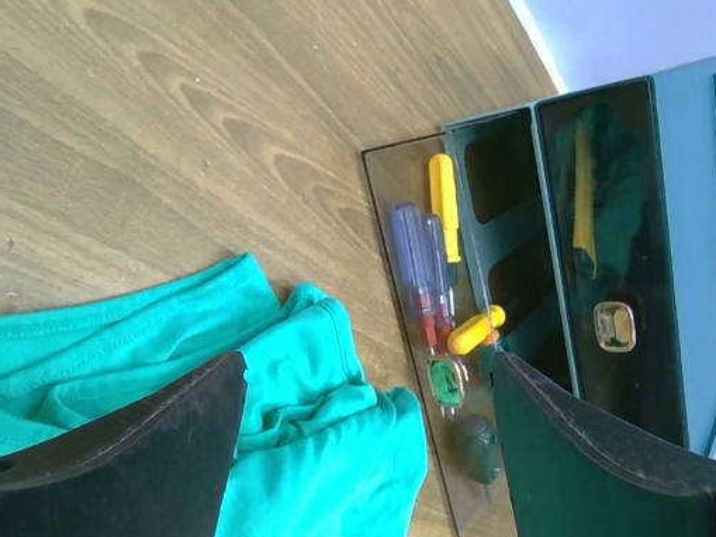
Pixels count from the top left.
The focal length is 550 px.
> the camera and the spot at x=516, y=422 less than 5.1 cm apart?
No.
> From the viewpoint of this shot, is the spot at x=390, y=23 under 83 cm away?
Yes.
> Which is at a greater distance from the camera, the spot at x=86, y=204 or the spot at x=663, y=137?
spot at x=663, y=137
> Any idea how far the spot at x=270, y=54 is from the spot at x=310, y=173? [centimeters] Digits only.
7.1
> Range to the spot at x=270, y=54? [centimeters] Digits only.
32.4
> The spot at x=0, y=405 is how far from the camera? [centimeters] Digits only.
21.4
